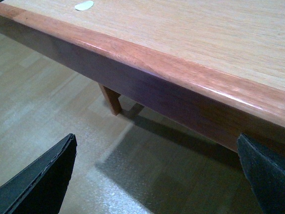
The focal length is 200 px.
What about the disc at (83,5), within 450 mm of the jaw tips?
yes
